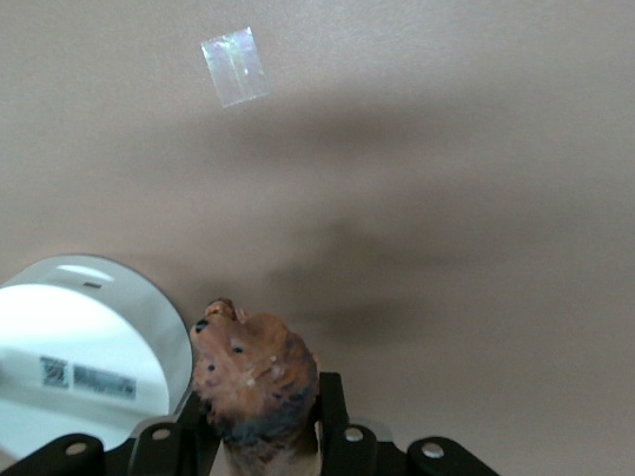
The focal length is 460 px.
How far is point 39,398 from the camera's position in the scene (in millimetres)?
235

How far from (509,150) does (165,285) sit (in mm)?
184

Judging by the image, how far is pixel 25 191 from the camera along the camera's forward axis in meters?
0.227

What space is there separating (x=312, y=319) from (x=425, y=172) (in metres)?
0.096

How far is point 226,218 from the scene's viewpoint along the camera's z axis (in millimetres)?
227

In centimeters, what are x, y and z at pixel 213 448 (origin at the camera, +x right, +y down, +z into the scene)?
(-3.3, 6.7, 14.6)

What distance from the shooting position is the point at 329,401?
13.9 centimetres

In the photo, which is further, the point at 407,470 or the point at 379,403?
the point at 379,403

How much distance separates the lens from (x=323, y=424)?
4.97 inches

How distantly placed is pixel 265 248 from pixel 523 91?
0.456 ft

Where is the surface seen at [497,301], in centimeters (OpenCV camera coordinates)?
(9.1, 3.2, 23.7)

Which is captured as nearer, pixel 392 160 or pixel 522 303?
pixel 392 160

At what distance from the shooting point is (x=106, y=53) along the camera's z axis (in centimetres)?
20.2

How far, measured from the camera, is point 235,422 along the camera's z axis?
125 mm

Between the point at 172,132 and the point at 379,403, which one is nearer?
the point at 172,132

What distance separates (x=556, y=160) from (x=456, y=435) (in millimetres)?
162

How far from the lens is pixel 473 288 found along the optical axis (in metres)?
0.235
